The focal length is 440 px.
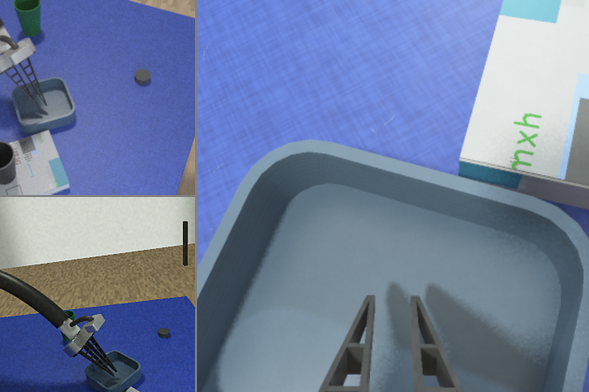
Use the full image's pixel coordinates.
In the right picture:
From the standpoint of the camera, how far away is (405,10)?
0.24 meters

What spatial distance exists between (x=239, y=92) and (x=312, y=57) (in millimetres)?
42

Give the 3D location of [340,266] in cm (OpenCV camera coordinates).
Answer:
(-2.2, 3.0, 18.7)

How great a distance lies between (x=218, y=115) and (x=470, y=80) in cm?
12.8

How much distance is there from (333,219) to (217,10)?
0.15 metres

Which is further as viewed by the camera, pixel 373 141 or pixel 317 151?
pixel 373 141

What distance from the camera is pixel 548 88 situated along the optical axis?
0.19 meters

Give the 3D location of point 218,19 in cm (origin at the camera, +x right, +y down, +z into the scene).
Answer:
(-9.9, -10.0, 25.2)

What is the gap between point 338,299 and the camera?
182mm

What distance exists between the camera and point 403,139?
0.687 ft

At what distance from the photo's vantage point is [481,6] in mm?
233

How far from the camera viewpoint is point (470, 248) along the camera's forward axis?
18.4 cm

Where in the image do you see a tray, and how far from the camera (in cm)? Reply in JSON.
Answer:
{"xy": [391, 246], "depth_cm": 18.8}

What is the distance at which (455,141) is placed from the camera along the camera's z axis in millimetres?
206

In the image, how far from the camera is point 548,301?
0.566ft

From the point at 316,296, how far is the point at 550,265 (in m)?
0.10
